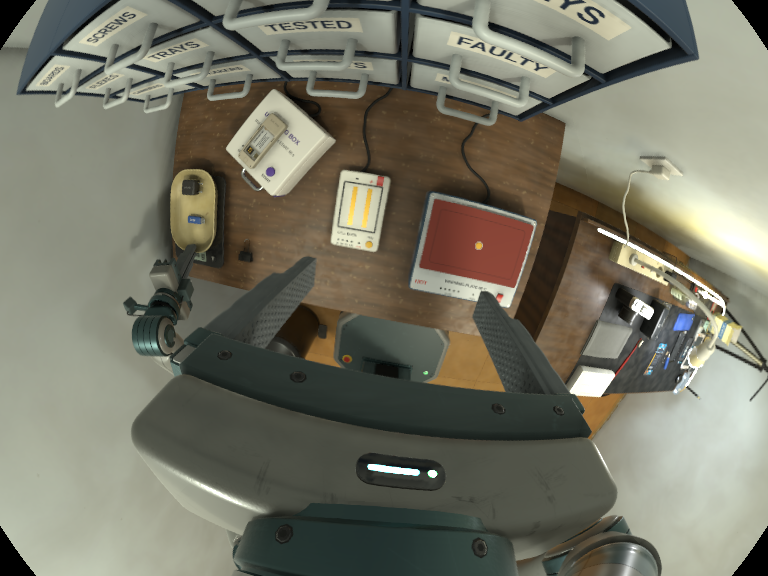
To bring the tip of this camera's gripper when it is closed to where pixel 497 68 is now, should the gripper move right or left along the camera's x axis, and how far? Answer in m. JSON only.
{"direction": "right", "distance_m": 0.058}

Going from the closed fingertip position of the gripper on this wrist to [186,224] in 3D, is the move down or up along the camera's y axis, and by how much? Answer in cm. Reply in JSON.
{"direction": "up", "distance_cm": 15.5}

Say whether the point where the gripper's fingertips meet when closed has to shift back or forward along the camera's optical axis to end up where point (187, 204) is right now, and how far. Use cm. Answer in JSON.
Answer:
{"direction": "forward", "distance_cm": 30.5}

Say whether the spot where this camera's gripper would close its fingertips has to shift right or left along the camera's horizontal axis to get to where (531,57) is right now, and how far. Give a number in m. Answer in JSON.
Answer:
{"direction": "right", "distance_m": 0.046}

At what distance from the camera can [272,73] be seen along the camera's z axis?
170 mm

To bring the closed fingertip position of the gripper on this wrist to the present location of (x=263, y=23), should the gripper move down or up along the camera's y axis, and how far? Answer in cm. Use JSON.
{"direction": "up", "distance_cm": 10.8}

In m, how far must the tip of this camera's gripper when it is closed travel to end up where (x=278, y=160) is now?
0.37

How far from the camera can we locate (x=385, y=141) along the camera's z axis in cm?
47.1

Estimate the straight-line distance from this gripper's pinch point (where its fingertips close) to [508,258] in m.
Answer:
0.36

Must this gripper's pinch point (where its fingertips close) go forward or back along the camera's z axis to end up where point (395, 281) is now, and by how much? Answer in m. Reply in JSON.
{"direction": "forward", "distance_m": 0.368}

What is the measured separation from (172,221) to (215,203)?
0.15 m

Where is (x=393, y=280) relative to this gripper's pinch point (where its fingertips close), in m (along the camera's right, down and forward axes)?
(0.010, -0.016, 0.367)

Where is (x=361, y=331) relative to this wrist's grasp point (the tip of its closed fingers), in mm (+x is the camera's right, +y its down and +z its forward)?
(-115, 202, 1045)

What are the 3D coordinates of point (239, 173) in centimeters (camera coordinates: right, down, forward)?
(-31.8, -25.2, 50.5)

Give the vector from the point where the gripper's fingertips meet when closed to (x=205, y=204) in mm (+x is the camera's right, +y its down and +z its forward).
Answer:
(-420, -192, 304)

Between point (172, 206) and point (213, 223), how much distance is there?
148 millimetres

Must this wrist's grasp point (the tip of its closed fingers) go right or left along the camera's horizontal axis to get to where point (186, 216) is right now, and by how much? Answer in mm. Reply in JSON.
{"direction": "left", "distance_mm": 489}

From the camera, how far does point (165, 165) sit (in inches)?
19.08

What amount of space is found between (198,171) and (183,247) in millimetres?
190

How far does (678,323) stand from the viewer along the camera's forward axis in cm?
60.2
